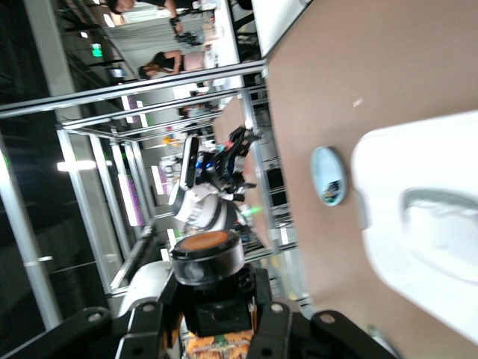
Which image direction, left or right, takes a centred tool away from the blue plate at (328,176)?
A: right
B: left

B

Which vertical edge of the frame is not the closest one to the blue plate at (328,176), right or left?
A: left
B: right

A

